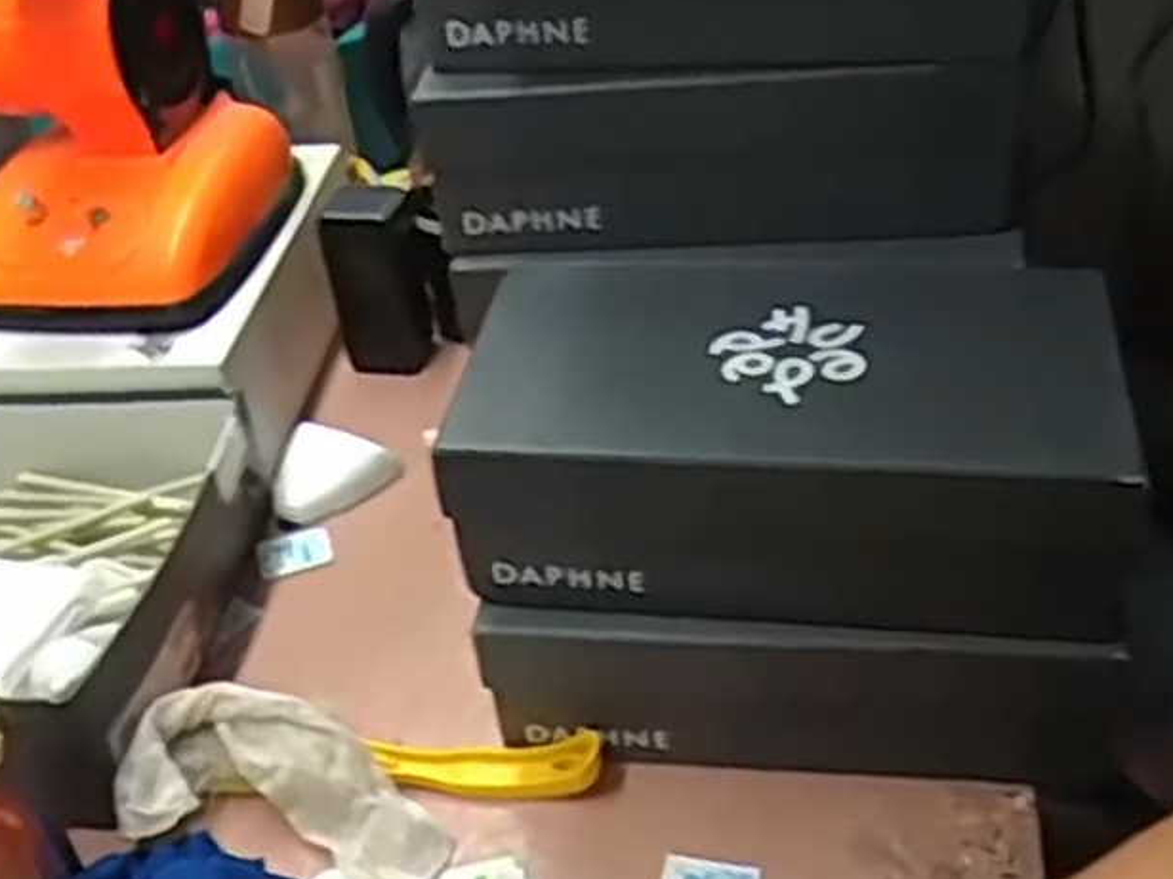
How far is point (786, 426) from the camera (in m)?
0.62
